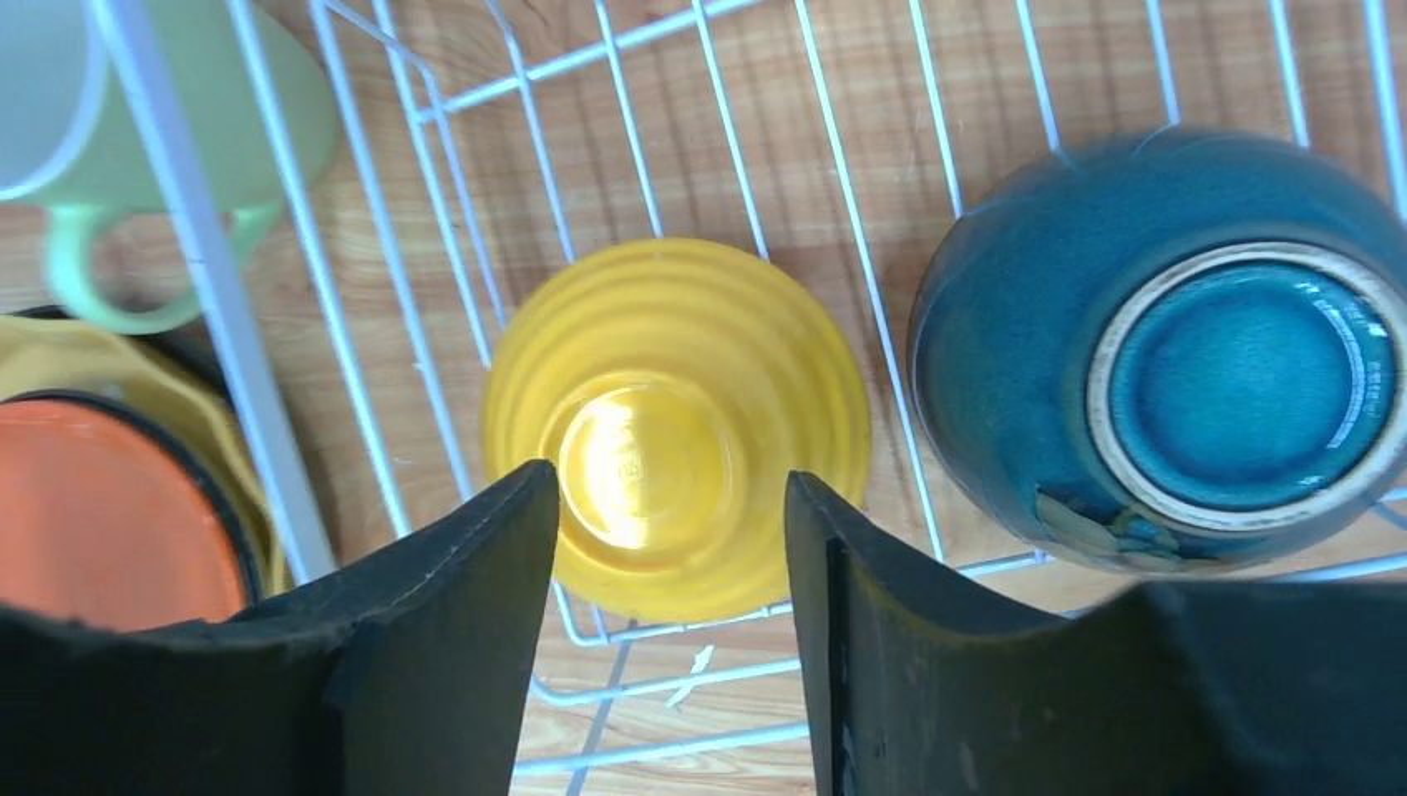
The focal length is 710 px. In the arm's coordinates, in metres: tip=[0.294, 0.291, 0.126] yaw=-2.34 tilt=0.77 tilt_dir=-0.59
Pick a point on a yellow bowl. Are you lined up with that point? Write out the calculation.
Yellow bowl: pixel (676, 382)
Spot straight below the gripper: (692, 452)
Offset right in the image: about -0.005 m
Offset up in the image: about 0.018 m
Image right, in the arm's axes = (cos(yaw), sin(yaw)) = (cos(-2.34), sin(-2.34)) = (-0.696, -0.718)
Image up, in the arm's axes = (-sin(yaw), cos(yaw)) = (0.718, -0.696)
Move = offset right * image right + offset up * image up = -0.005 * (-0.696, -0.718) + 0.018 * (0.718, -0.696) = (0.016, -0.009) m
Goal = tip + move = (0.294, 0.291) + (0.016, -0.009) = (0.310, 0.282) m
Distance to move = sqrt(0.016^2 + (-0.009)^2) = 0.018 m
Lined up (within 0.02 m)? 0.018 < 0.02, so yes
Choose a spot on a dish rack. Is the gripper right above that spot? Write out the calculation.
Dish rack: pixel (198, 214)
Spot straight below the gripper: (692, 452)
Offset right in the image: about -0.106 m
Offset up in the image: about 0.058 m
Image right, in the arm's axes = (cos(yaw), sin(yaw)) = (cos(-2.34), sin(-2.34)) = (-0.696, -0.718)
Image up, in the arm's axes = (-sin(yaw), cos(yaw)) = (0.718, -0.696)
Move = offset right * image right + offset up * image up = -0.106 * (-0.696, -0.718) + 0.058 * (0.718, -0.696) = (0.115, 0.036) m
Goal = tip + move = (0.294, 0.291) + (0.115, 0.036) = (0.409, 0.327) m
Distance to move = sqrt(0.115^2 + 0.036^2) = 0.121 m
Lined up (within 0.02 m)? 0.121 >= 0.02, so no
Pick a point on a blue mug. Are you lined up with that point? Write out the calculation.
Blue mug: pixel (1160, 322)
Spot straight below the gripper: (692, 452)
Offset right in the image: about 0.101 m
Offset up in the image: about 0.032 m
Image right, in the arm's axes = (cos(yaw), sin(yaw)) = (cos(-2.34), sin(-2.34)) = (-0.696, -0.718)
Image up, in the arm's axes = (-sin(yaw), cos(yaw)) = (0.718, -0.696)
Move = offset right * image right + offset up * image up = 0.101 * (-0.696, -0.718) + 0.032 * (0.718, -0.696) = (-0.047, -0.095) m
Goal = tip + move = (0.294, 0.291) + (-0.047, -0.095) = (0.247, 0.196) m
Distance to move = sqrt((-0.047)^2 + (-0.095)^2) = 0.106 m
Lined up (within 0.02 m)? 0.106 >= 0.02, so no
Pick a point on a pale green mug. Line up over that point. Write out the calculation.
Pale green mug: pixel (75, 169)
Spot straight below the gripper: (692, 452)
Offset right in the image: about -0.154 m
Offset up in the image: about 0.072 m
Image right, in the arm's axes = (cos(yaw), sin(yaw)) = (cos(-2.34), sin(-2.34)) = (-0.696, -0.718)
Image up, in the arm's axes = (-sin(yaw), cos(yaw)) = (0.718, -0.696)
Move = offset right * image right + offset up * image up = -0.154 * (-0.696, -0.718) + 0.072 * (0.718, -0.696) = (0.159, 0.060) m
Goal = tip + move = (0.294, 0.291) + (0.159, 0.060) = (0.453, 0.351) m
Distance to move = sqrt(0.159^2 + 0.060^2) = 0.170 m
Already lined up (within 0.02 m)? 0.170 >= 0.02, so no
